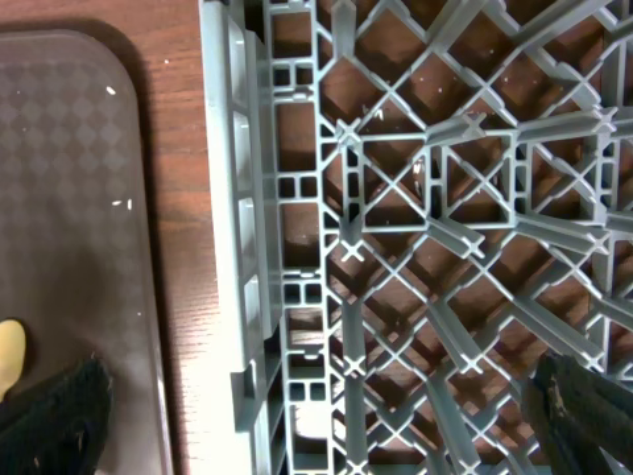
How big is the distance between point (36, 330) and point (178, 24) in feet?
0.767

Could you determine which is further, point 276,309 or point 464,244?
point 276,309

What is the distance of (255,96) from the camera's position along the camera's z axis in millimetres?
218

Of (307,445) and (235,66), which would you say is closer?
(235,66)

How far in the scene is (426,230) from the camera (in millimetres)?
259

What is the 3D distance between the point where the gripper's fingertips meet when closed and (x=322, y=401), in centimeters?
20.0

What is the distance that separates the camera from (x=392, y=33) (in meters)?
0.254

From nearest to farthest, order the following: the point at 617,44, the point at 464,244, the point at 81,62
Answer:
the point at 464,244 → the point at 617,44 → the point at 81,62

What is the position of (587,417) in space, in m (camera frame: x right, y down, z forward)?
(0.046, 0.030, 0.072)

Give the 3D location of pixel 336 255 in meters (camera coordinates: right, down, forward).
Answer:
(0.013, 0.012, 0.281)

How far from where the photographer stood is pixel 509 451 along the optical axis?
28.3 centimetres

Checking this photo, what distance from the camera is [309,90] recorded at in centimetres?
25.2

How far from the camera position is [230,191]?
7.19 inches

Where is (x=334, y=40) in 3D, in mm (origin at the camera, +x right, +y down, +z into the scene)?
(9, -99, 213)

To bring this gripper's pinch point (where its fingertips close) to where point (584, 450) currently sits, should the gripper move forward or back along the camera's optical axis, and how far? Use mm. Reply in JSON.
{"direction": "back", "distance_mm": 21}

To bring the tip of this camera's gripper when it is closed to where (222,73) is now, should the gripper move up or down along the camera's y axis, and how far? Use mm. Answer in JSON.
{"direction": "up", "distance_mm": 102}

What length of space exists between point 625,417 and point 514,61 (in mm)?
242

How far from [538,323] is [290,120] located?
0.186 m

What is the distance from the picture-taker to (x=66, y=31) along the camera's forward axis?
263 mm

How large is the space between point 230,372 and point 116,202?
0.157m

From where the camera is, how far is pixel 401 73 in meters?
0.259

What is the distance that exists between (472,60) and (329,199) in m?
0.120

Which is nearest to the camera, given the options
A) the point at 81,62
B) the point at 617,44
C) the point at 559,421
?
the point at 559,421

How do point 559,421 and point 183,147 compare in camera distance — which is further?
point 183,147

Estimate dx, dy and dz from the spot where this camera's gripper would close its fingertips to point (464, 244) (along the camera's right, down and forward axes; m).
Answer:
(0.067, -0.031, 0.096)

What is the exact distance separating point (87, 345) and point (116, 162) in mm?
131

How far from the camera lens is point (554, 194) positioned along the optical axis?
250 millimetres
